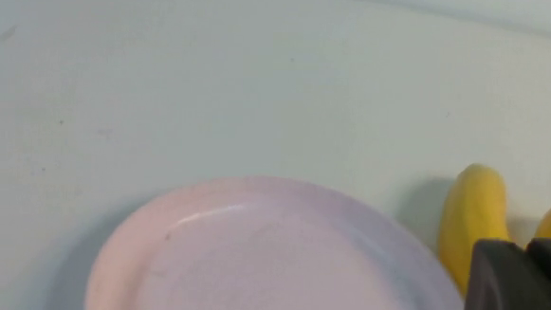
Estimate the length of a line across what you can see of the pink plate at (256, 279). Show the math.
Physical size ≈ 18.8 cm
Opposite edges: (89, 279), (449, 279)
Size in pixels = 449 − 89 = 360 px
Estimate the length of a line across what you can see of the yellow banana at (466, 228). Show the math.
Physical size ≈ 4.2 cm
Opposite edges: (440, 225), (509, 234)
Size in pixels = √((509 − 440)² + (234 − 225)²) = 70 px
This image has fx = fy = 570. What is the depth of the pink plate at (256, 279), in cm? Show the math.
Distance from the camera = focal length × physical size / size in pixels = 570 × 18.8 / 360 = 29.8 cm
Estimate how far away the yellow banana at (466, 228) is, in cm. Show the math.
Distance from the camera = focal length × physical size / size in pixels = 570 × 4.2 / 70 = 34.2 cm
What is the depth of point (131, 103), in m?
0.418
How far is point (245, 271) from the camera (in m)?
0.308
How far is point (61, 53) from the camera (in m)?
0.454
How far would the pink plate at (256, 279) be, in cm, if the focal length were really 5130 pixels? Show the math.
Distance from the camera = focal length × physical size / size in pixels = 5130 × 18.8 / 360 = 267.9 cm
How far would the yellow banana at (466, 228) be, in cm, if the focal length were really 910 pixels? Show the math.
Distance from the camera = focal length × physical size / size in pixels = 910 × 4.2 / 70 = 54.6 cm
